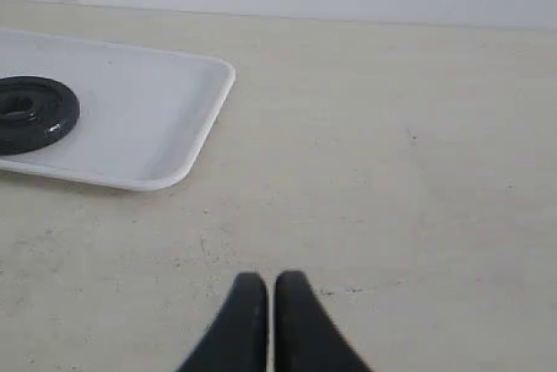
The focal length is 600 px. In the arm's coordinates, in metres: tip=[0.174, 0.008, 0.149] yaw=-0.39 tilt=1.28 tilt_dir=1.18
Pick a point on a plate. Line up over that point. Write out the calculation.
Plate: pixel (14, 116)
Going straight down, the gripper lands: below the picture
Gap right in the picture: about -0.182 m
Gap up in the picture: about 0.292 m
Picture right, in the arm's axes = (cos(yaw), sin(yaw)) = (cos(-0.39), sin(-0.39)) = (0.925, -0.380)
Picture up, in the arm's axes = (-sin(yaw), cos(yaw)) = (0.380, 0.925)
Move = gap right * picture right + gap up * picture up = -0.182 * (0.925, -0.380) + 0.292 * (0.380, 0.925) = (-0.057, 0.339) m
New position = tip + move = (0.174, 0.008) + (-0.057, 0.339) = (0.117, 0.347) m
Length of the move = sqrt((-0.057)^2 + 0.339^2) = 0.344 m
Lined up before moving (within 0.02 m)? 0.344 >= 0.02, so no
